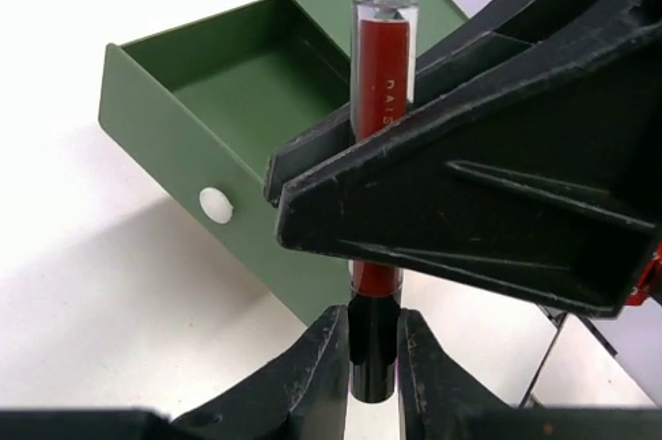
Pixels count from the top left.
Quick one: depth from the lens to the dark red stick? From the viewpoint of this photo, the dark red stick is 10.6cm away.
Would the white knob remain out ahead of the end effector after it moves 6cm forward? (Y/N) Y
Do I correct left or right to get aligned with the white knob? To grasp the white knob, the jaws have to slide left.
